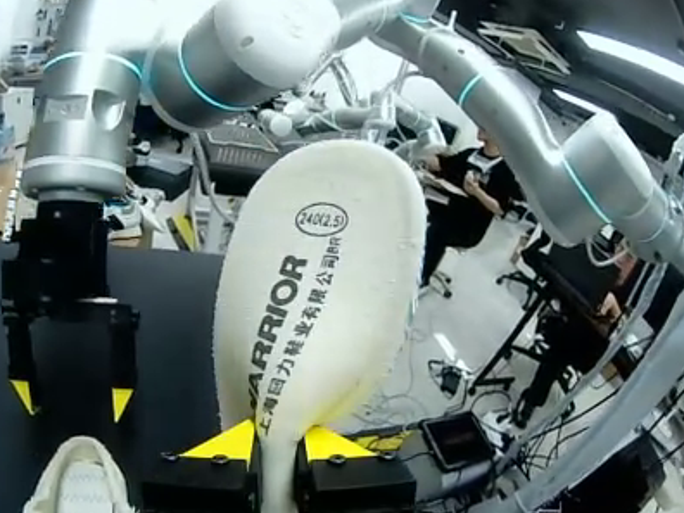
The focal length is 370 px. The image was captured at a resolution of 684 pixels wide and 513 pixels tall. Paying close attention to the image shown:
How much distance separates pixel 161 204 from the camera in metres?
1.255

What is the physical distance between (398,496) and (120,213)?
1189mm

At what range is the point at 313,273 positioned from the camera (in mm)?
110

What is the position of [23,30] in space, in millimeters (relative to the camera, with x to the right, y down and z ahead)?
(-3371, -2768, 2310)

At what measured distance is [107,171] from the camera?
23.5 centimetres

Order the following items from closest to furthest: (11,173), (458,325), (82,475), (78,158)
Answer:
(78,158) → (82,475) → (11,173) → (458,325)

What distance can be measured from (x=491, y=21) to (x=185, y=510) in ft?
18.223

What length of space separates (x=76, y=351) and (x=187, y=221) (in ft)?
6.178

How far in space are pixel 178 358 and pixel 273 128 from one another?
1.222 meters

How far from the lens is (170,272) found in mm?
593

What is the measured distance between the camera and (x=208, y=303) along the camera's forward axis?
0.560 metres

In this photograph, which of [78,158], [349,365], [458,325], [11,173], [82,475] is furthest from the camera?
[458,325]

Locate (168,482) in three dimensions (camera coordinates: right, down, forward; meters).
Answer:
(-0.036, 0.049, 0.061)

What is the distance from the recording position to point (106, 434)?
11.98 inches

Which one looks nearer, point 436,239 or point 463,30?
point 436,239

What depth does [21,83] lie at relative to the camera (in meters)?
2.508

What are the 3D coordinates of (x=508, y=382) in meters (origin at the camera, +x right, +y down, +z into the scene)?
(1.009, 0.704, 1.906)

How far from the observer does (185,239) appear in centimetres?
199.4

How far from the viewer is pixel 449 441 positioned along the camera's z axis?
99.8cm

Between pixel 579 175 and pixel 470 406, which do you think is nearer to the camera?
pixel 579 175

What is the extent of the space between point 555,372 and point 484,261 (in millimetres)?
2136

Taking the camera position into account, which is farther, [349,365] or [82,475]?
[82,475]

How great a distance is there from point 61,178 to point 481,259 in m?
3.868
